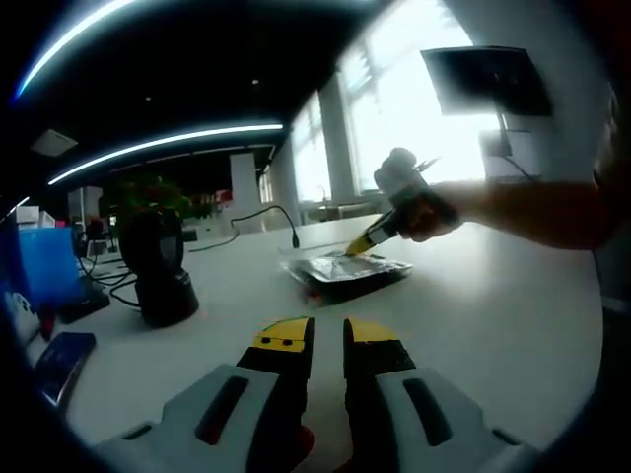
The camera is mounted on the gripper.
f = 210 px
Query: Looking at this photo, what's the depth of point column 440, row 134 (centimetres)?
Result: ~116.1 cm
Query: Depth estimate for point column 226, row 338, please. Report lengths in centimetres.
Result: ~17.7 cm
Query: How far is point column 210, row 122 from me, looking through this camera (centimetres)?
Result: ~292.3 cm
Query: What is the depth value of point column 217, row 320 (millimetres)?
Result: ~219 mm
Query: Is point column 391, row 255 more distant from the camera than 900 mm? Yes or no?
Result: no
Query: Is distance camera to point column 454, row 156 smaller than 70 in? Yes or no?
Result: yes
